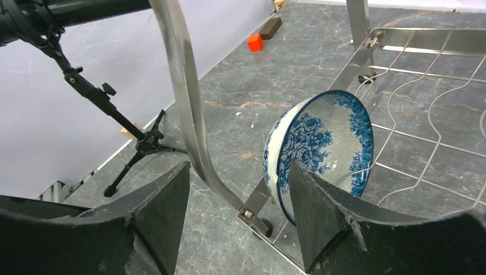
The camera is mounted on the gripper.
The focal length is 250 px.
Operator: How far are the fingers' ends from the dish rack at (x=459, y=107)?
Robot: approx. 28.4 centimeters
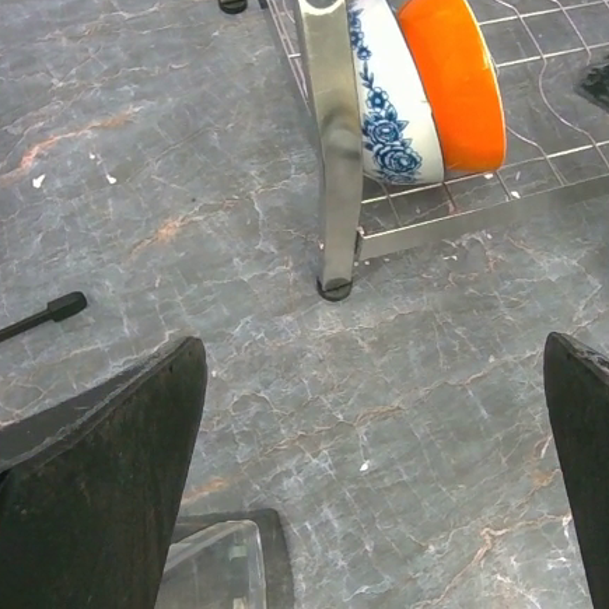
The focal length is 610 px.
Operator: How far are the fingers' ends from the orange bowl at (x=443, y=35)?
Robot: approx. 21.9 centimeters
